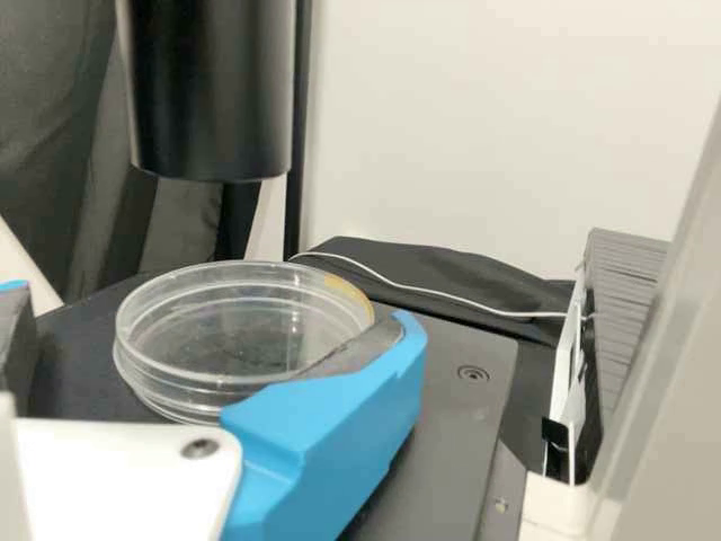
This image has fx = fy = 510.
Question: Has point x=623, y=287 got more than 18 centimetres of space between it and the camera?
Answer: yes

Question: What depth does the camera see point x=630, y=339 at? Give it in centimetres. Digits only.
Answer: 25.9

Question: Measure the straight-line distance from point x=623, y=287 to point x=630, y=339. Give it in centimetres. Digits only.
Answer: 5.9

